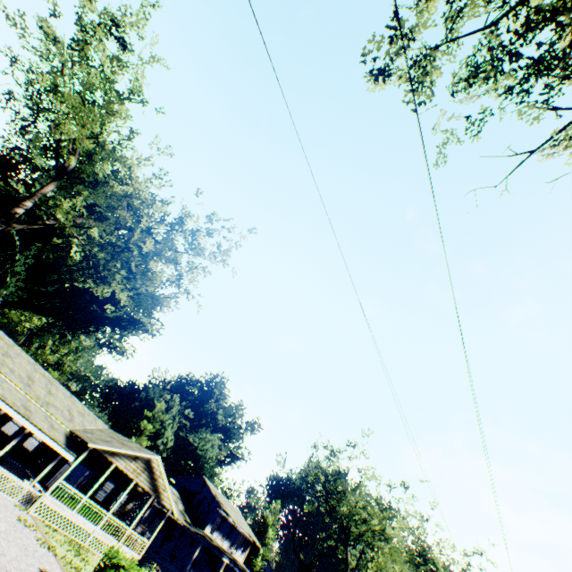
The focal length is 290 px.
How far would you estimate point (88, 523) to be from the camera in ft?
67.9

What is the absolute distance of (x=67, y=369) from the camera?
7188 cm

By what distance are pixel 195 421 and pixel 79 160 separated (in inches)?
2074

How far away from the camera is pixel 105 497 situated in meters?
26.0

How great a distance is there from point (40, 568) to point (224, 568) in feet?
119

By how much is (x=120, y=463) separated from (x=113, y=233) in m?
18.0

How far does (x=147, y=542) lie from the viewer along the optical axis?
2386cm

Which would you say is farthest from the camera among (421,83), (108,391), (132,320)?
(108,391)

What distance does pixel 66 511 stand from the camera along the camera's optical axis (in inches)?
784

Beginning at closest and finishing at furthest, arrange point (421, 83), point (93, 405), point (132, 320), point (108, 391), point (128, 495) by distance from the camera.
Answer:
point (421, 83)
point (128, 495)
point (132, 320)
point (108, 391)
point (93, 405)

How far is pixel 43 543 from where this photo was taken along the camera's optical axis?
15367 mm

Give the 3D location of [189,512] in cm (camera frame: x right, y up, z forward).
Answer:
(-1259, -2941, 3712)

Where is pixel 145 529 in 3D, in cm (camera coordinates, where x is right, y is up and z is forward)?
(-1515, -2621, 3078)

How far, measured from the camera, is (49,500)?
19.2m

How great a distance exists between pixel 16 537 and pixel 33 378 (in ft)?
45.9

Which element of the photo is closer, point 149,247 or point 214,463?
point 149,247

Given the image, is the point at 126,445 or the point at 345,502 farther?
the point at 345,502

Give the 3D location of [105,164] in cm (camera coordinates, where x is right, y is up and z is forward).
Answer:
(-1298, 875, 2052)

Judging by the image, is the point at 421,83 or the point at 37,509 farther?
the point at 37,509

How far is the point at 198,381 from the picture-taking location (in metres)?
64.7

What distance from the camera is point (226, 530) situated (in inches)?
1531

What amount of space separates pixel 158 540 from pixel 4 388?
25.1m

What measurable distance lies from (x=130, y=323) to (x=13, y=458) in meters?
29.8
